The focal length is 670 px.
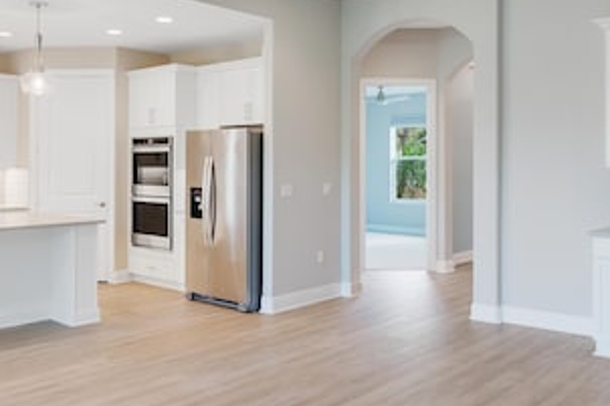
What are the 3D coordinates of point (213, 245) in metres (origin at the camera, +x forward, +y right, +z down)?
(6.61, -0.91, 0.40)

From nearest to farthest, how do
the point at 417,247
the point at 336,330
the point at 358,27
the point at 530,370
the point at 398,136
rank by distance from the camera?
the point at 530,370 → the point at 336,330 → the point at 358,27 → the point at 417,247 → the point at 398,136

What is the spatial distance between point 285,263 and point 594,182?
2789 millimetres

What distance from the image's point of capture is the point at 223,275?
6534 mm

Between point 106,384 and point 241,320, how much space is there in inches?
75.1

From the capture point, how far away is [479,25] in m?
5.86

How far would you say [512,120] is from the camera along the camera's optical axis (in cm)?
582

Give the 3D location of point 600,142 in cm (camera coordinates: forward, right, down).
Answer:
(535, 231, -49)

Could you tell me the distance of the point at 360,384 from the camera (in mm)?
4324

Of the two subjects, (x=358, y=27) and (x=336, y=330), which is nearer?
(x=336, y=330)

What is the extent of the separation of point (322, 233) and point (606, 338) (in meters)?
2.82

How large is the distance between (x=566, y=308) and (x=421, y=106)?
786 cm

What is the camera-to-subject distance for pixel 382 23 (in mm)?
6558

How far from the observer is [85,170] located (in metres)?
7.71

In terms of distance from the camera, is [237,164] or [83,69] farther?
[83,69]

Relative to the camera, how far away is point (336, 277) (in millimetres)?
7074

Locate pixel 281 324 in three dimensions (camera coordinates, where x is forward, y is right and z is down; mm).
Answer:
(5875, -211, 1028)

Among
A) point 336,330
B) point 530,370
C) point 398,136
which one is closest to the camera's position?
point 530,370

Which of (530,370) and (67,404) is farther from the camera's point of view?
(530,370)

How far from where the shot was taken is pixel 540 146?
5678mm

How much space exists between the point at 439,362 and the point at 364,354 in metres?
0.53

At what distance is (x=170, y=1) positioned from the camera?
5339 millimetres

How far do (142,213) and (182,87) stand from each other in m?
1.53
